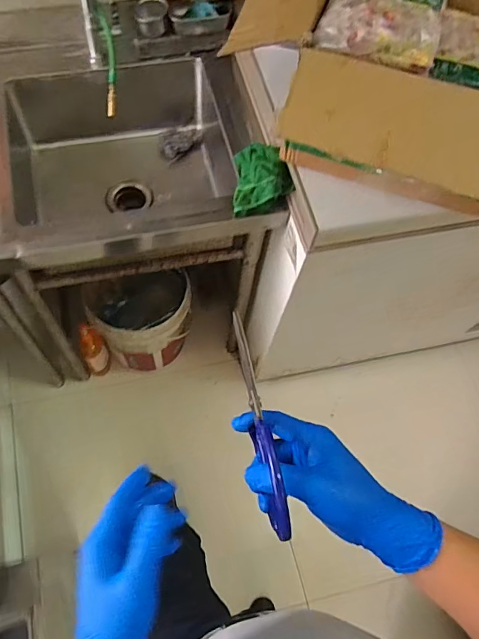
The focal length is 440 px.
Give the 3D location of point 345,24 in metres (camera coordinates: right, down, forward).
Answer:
(0.154, -0.434, 0.717)

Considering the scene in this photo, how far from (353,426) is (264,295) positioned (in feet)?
2.41

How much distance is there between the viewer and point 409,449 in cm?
174.7

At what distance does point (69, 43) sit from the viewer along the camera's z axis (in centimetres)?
114.6

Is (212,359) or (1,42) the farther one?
(212,359)

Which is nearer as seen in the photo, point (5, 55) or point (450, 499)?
point (5, 55)

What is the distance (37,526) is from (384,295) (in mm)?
1310

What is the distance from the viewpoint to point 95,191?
1351mm

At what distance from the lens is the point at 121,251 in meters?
1.46

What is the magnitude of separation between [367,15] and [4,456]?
5.076ft

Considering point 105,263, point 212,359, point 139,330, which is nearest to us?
point 105,263

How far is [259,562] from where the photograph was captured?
4.415ft

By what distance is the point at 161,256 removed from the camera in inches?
42.83

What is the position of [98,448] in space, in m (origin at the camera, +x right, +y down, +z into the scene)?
(-0.496, 0.456, 1.469)

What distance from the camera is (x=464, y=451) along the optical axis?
5.518 ft

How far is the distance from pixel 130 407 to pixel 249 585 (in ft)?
2.32

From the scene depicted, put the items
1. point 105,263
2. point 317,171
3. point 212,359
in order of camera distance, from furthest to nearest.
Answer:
point 212,359 → point 105,263 → point 317,171

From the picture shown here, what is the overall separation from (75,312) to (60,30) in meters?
0.76

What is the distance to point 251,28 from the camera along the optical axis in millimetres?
768

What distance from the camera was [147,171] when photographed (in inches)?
53.37

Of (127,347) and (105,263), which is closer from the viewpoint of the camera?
(105,263)

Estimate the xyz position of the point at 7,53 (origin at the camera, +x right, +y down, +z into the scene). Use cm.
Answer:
(-56.7, -64.1, 110.0)

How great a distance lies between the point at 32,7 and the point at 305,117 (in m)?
0.83
